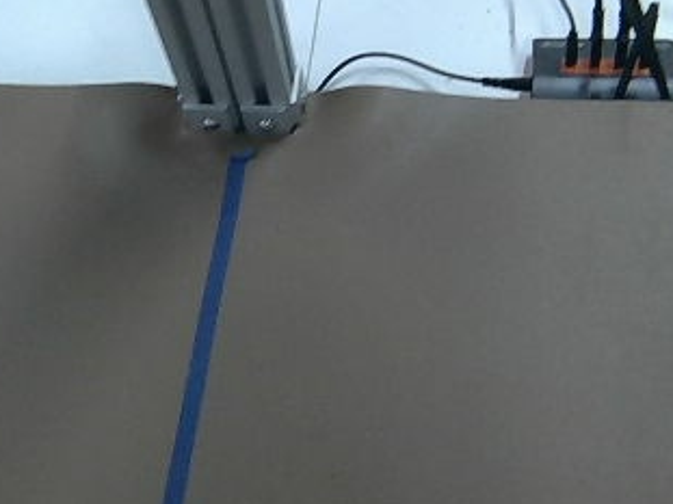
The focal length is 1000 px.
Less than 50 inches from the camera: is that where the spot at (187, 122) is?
Yep

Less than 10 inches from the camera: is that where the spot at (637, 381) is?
Nope

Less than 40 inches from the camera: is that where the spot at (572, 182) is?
Yep

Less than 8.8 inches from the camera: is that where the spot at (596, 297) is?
Nope

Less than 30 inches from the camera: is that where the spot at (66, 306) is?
Yep

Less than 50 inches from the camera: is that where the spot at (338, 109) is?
Yep

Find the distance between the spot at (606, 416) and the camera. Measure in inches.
18.6

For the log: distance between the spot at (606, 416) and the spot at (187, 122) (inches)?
10.5

